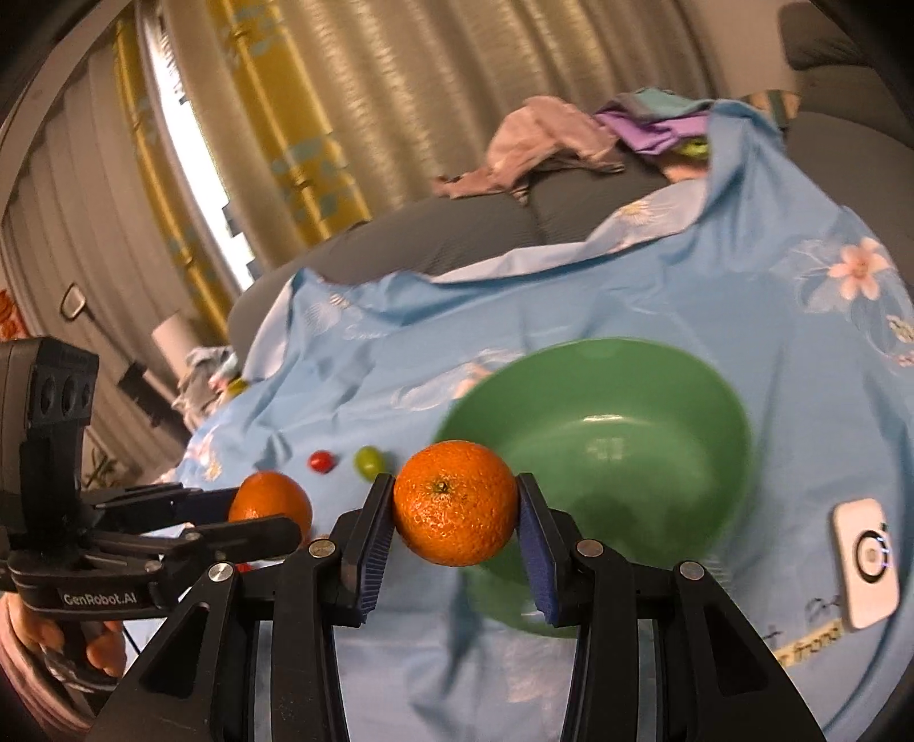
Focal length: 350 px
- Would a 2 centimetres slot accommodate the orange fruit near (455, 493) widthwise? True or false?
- False.
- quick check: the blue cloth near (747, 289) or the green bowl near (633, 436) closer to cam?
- That's the green bowl.
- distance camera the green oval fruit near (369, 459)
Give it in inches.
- Its depth is about 13.1 inches.
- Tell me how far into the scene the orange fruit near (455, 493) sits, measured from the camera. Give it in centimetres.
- I'd estimate 9.6 centimetres.
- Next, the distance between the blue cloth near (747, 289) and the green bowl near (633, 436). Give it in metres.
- The distance is about 0.352 metres.
